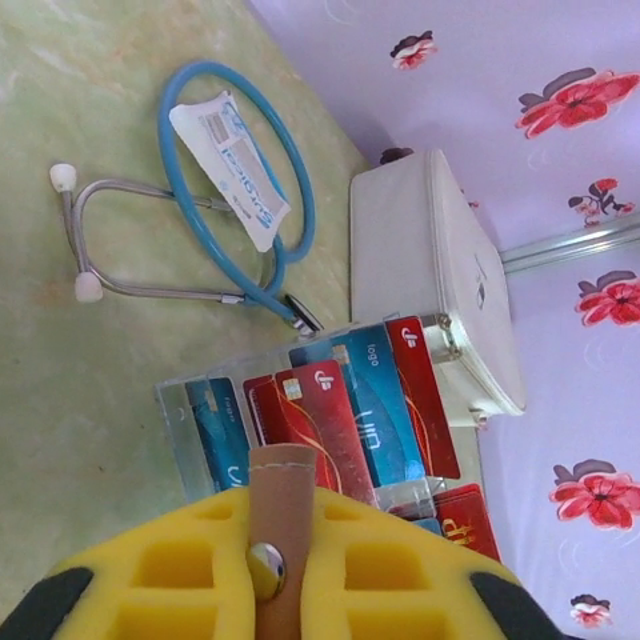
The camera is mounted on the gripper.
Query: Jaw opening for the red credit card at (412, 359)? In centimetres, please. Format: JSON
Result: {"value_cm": 1.8}
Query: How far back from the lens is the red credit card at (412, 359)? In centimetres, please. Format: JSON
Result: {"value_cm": 27.4}
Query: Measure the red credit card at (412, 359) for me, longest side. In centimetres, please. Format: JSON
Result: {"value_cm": 8.6}
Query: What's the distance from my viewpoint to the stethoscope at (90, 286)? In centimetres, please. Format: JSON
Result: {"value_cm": 23.0}
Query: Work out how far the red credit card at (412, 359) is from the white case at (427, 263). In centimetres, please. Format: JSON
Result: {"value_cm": 19.8}
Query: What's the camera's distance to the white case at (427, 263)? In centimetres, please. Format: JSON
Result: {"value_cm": 45.0}
